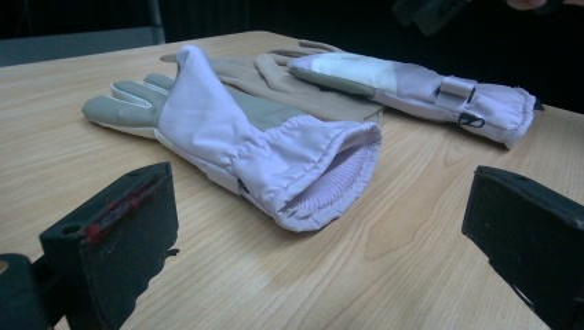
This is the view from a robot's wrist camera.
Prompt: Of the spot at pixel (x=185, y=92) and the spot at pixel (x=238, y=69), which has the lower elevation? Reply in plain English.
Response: The spot at pixel (x=238, y=69) is lower.

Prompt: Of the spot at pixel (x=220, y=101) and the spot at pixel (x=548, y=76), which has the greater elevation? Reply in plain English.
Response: It's the spot at pixel (x=220, y=101).

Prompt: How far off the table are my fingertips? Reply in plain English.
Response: I'd estimate 6.0 cm.

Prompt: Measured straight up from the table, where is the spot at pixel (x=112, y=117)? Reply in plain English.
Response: Its height is 1.6 cm.

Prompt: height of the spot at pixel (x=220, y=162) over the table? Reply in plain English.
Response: Its height is 2.5 cm.

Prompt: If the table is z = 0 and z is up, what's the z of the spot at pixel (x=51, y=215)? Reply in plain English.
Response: Its height is 0.0 cm.

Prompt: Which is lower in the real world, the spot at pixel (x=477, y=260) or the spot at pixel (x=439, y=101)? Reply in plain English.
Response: It's the spot at pixel (x=477, y=260).

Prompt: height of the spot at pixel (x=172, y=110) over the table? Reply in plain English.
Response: It's 3.5 cm up.

